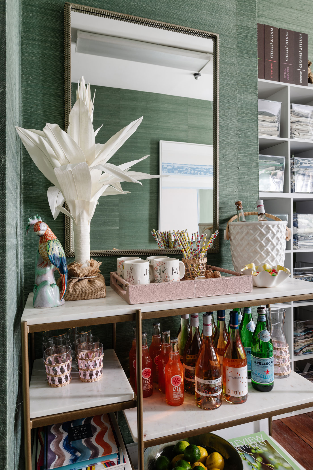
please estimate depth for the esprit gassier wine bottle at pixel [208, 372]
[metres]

1.269

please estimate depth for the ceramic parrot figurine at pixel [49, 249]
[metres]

1.122

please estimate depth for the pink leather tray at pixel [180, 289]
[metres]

1.196

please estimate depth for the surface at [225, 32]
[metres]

1.662

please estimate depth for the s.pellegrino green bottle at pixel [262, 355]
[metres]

1.390

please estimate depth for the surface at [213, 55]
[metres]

1.628

